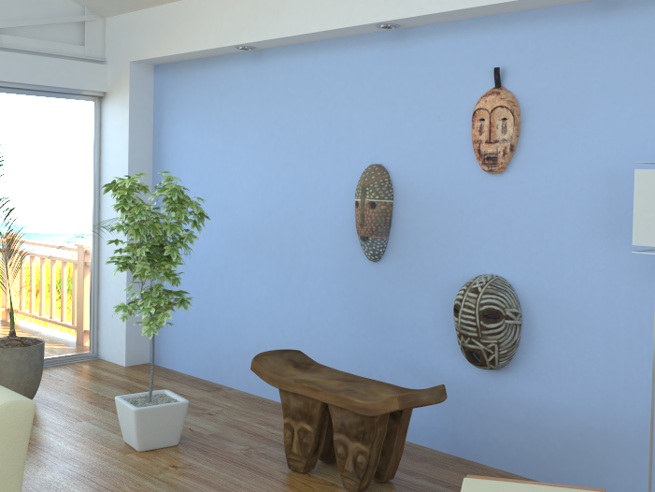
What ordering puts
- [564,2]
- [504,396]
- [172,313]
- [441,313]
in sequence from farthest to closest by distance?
[172,313], [441,313], [504,396], [564,2]

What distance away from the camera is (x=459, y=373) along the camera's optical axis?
4.19 meters

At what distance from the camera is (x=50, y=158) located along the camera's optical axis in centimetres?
606

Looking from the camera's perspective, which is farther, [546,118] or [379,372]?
[379,372]

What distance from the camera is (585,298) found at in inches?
144

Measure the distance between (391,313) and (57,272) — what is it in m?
2.86

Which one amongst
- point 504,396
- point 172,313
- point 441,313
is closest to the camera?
point 504,396

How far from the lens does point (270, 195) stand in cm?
520

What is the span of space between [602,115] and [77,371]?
4.07 metres

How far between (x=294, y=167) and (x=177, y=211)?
0.97 metres

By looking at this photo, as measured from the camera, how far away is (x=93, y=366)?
613 centimetres

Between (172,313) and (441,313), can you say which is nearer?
(441,313)

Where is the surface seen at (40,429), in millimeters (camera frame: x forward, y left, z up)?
(4597, 1544, -987)

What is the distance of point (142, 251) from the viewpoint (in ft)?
13.4

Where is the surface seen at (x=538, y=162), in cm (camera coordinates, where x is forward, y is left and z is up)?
(380, -98, 39)

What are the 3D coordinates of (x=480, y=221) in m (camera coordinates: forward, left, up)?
(4.05, -0.76, 0.12)

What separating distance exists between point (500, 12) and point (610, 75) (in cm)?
66

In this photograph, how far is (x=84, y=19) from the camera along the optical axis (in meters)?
6.06

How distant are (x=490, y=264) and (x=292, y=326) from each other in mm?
1518

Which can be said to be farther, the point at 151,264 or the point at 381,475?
the point at 151,264

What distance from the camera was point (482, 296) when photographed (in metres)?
3.88

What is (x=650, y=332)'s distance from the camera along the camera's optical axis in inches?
136

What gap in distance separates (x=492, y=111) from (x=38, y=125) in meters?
3.53
